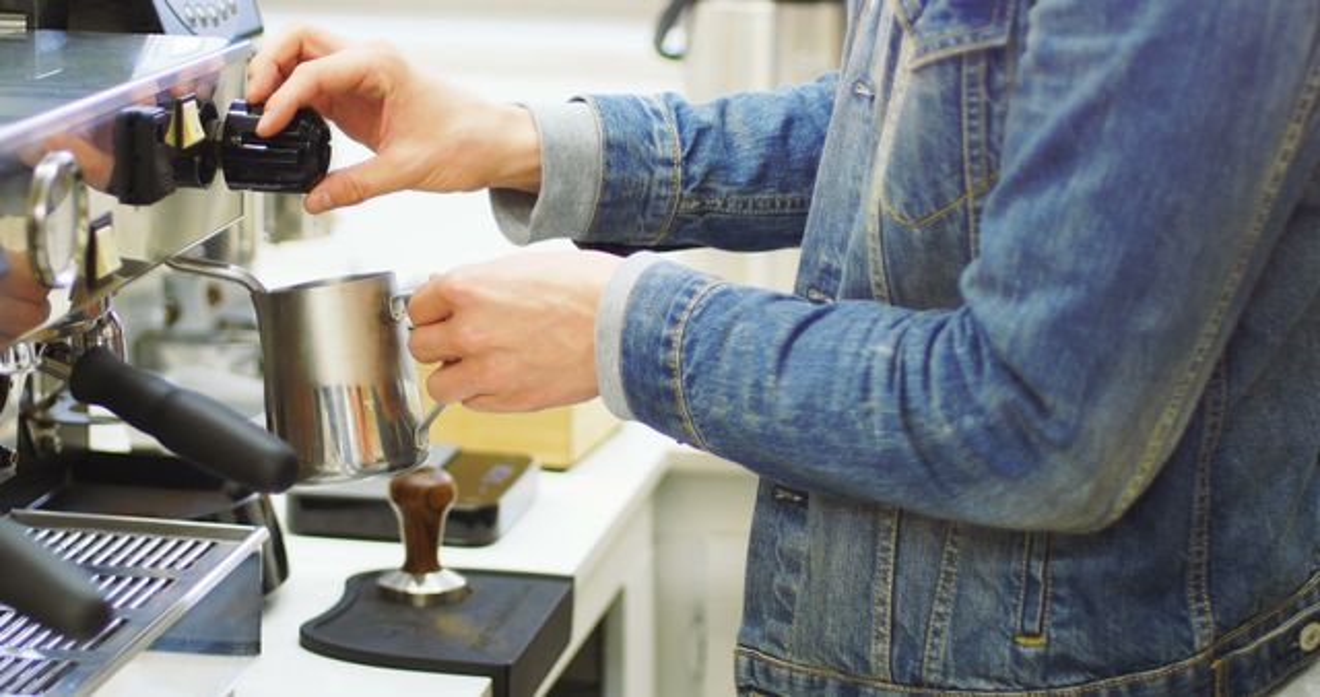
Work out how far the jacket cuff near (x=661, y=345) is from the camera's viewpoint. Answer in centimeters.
approximately 139.4 centimeters
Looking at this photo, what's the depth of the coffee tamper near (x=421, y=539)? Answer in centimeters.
approximately 179.8 centimeters
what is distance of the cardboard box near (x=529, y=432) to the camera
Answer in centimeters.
approximately 213.7 centimeters
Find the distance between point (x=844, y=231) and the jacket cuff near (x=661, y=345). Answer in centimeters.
approximately 14.4 centimeters
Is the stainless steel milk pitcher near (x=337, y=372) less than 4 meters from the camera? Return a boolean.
true
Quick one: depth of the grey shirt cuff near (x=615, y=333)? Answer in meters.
approximately 1.407 meters
